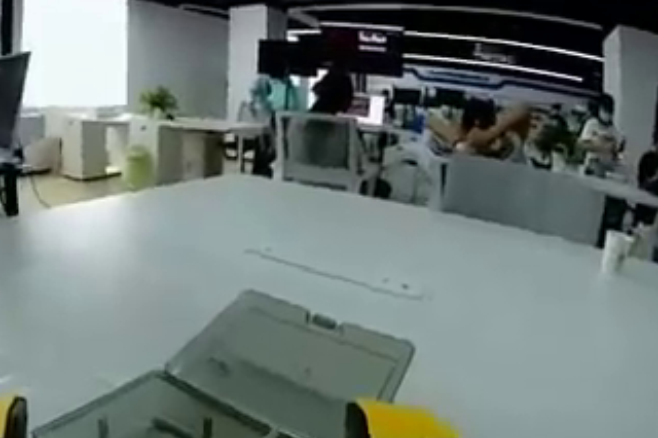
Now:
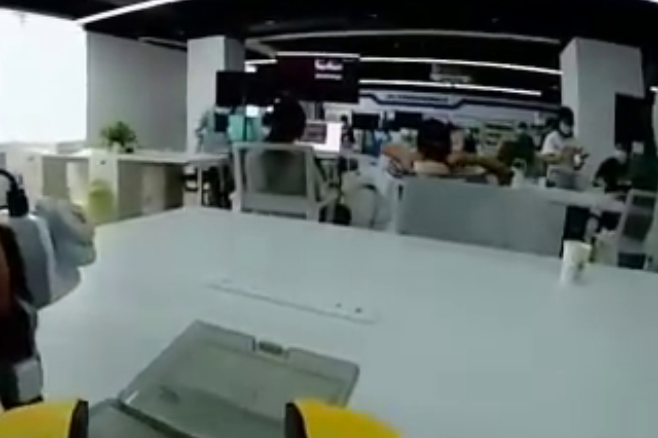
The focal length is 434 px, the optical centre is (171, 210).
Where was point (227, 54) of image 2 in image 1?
[269, 23]
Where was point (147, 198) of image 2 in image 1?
[187, 164]
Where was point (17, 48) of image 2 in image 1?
[57, 13]
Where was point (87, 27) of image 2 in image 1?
out of view
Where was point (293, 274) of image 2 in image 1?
[338, 246]
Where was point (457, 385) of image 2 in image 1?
[503, 370]
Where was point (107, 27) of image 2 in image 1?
out of view
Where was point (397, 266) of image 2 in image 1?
[442, 244]
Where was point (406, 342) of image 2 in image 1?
[452, 322]
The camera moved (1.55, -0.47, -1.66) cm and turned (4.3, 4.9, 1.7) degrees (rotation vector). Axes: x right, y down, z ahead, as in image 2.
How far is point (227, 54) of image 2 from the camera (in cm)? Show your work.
In image 1: (269, 23)
Lens distortion: too large to triangulate
Depth by eye ≈ 546.4 cm
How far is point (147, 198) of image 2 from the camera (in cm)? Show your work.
In image 1: (187, 164)
Lens distortion: small
Corrected for the turn = (187, 164) rotated by (-4.3, -4.9, -1.7) degrees = (149, 197)
Parallax in x = 149 - 147 = 2 px, too small to triangulate
Depth by eye ≈ 444.3 cm
